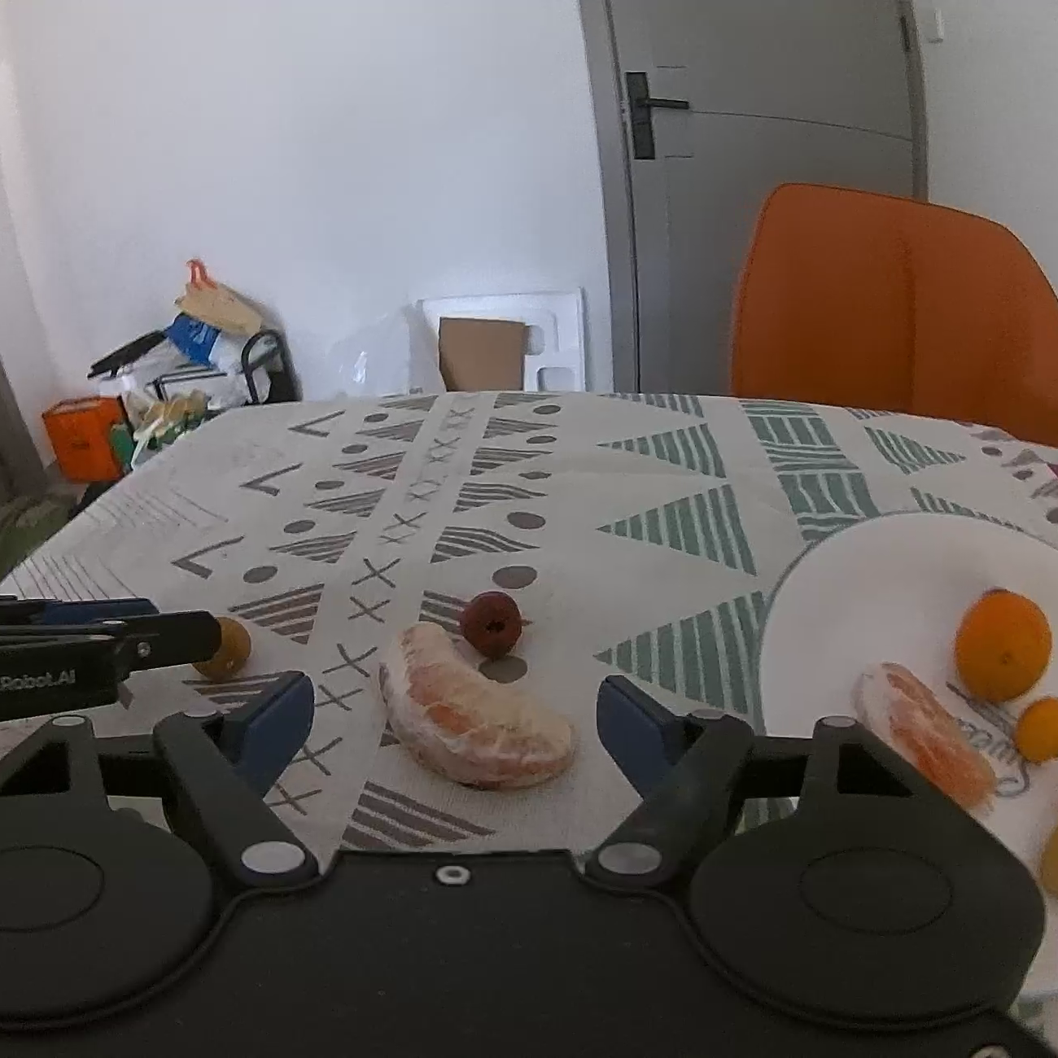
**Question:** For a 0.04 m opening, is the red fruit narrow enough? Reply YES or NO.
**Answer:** YES

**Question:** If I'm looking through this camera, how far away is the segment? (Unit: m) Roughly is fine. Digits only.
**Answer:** 0.19

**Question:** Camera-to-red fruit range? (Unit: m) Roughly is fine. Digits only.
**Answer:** 0.23

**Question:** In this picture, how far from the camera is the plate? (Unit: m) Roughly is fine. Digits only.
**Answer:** 0.19

